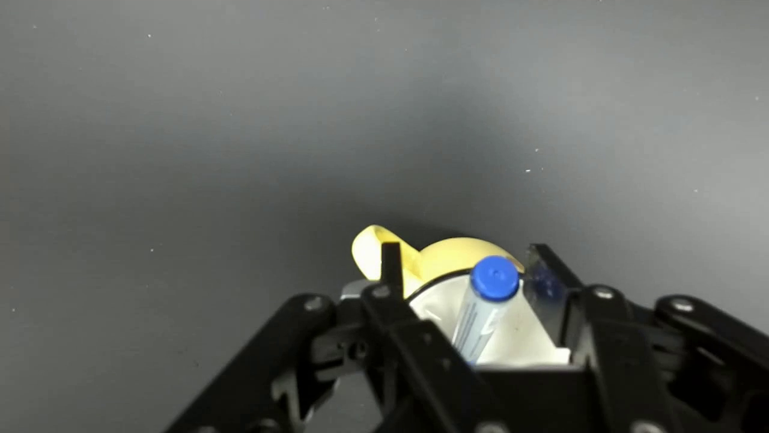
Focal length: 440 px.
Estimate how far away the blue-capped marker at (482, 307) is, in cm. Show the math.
True span ≈ 1.6 cm
Opposite edges: (464, 297), (501, 318)
Span in pixels = sqrt((501 - 464)^2 + (318 - 297)^2) = 43 px
Depth = focal length * true span / span in pixels = 440 * 1.6 / 43 = 16.4 cm
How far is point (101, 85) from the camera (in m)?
0.269
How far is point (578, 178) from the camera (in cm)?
26.2
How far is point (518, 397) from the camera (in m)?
0.088
